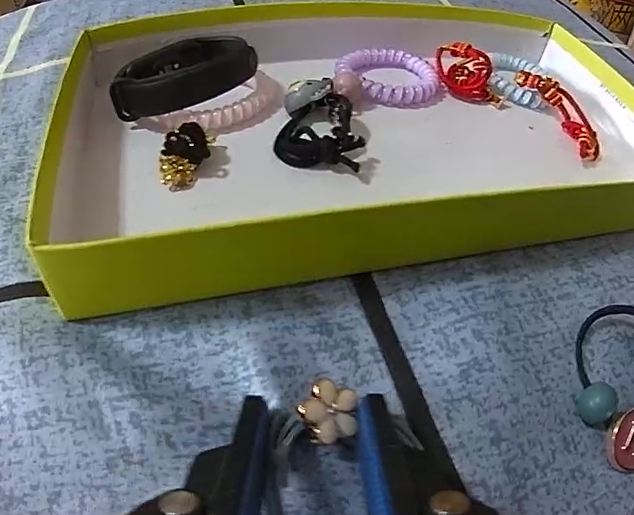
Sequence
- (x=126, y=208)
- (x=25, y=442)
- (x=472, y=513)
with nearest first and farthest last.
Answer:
(x=472, y=513) → (x=25, y=442) → (x=126, y=208)

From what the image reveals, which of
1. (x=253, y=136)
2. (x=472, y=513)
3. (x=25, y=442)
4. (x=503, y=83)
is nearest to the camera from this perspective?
(x=472, y=513)

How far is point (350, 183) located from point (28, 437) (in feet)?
0.456

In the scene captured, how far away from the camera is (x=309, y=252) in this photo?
0.138 meters

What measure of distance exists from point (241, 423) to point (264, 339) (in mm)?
38

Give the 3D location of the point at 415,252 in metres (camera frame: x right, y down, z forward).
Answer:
(0.031, -0.002, 0.151)

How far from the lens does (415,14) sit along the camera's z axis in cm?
24.1

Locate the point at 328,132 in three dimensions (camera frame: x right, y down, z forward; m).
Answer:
(0.005, -0.053, 0.199)

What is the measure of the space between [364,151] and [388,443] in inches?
5.07

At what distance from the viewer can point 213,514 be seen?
2.87 inches

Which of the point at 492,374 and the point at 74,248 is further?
the point at 492,374

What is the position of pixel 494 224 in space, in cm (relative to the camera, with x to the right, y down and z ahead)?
(5.7, -1.1, 15.0)

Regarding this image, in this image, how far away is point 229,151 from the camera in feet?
0.614

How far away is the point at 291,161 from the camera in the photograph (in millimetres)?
182

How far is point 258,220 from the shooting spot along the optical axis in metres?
0.121

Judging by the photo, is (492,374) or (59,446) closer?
(59,446)

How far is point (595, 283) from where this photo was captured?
0.163 meters

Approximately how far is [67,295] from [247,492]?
7.9cm

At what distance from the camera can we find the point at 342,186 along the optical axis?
17.9 cm

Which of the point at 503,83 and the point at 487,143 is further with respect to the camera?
the point at 503,83

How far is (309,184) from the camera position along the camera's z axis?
0.178 m

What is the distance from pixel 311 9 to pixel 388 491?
0.739 ft

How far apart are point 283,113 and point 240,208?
0.203ft
